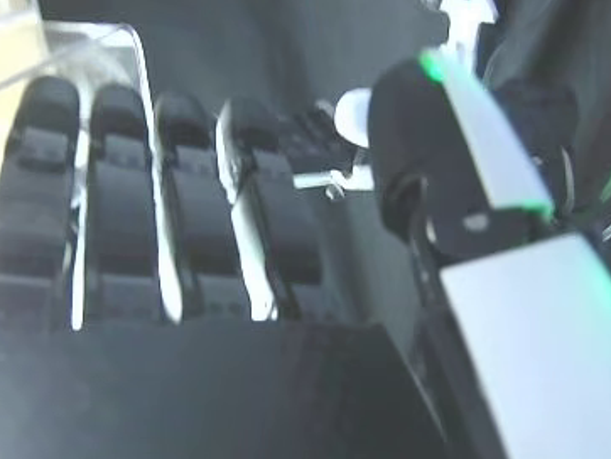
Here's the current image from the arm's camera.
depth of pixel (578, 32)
Estimated at 66.5 cm.

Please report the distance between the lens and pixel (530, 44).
Roughly 67.5 cm from the viewpoint.

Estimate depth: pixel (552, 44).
I'd say 67.5 cm.

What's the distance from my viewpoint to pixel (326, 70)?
Approximately 72.8 cm.

